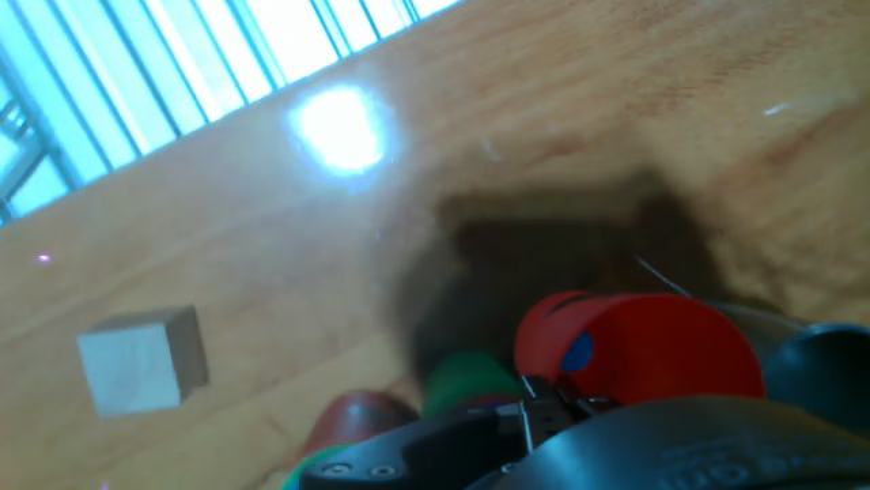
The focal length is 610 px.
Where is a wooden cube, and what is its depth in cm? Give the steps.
Pixel: (140, 349)
Edge pixels: (134, 314), (153, 410)
Size in the image = √((153 − 134)² + (410 − 314)²) = 98 px
Actual size ≈ 5.8 cm
Distance = focal length × actual size ÷ size in the image = 610 × 5.8 ÷ 98 = 36.1 cm
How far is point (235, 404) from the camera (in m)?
0.400
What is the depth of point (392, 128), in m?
0.383
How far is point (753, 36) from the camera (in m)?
0.396
